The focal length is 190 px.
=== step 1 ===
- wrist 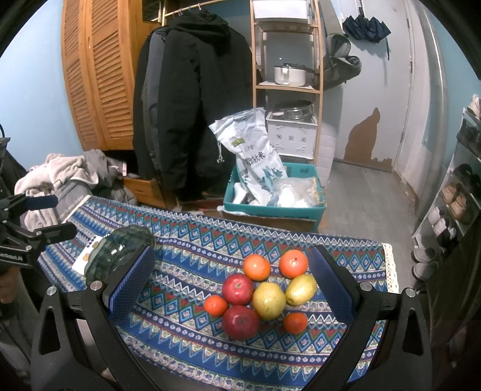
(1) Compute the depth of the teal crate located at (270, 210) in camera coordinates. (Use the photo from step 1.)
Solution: 600 millimetres
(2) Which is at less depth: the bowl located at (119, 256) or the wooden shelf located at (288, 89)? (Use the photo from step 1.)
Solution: the bowl
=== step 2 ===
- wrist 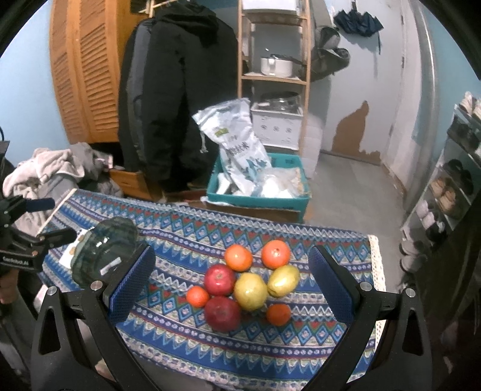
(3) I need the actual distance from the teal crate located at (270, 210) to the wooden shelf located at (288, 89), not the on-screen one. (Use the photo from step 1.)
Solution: 511 millimetres
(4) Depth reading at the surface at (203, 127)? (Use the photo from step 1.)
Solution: 700 millimetres
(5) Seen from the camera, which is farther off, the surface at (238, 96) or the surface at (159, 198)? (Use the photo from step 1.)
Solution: the surface at (159, 198)
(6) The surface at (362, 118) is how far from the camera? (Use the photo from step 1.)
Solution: 1194 millimetres
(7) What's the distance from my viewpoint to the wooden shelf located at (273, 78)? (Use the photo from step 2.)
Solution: 649 millimetres
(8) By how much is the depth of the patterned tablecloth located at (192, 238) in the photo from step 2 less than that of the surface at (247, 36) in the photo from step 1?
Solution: 283 millimetres
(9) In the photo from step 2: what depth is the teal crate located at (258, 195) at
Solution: 633 millimetres
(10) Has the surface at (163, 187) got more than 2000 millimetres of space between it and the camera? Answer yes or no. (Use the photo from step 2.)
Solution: no
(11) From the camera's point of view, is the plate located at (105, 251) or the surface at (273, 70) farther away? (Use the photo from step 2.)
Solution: the surface at (273, 70)
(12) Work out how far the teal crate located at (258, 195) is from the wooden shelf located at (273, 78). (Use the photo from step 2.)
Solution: 494 millimetres
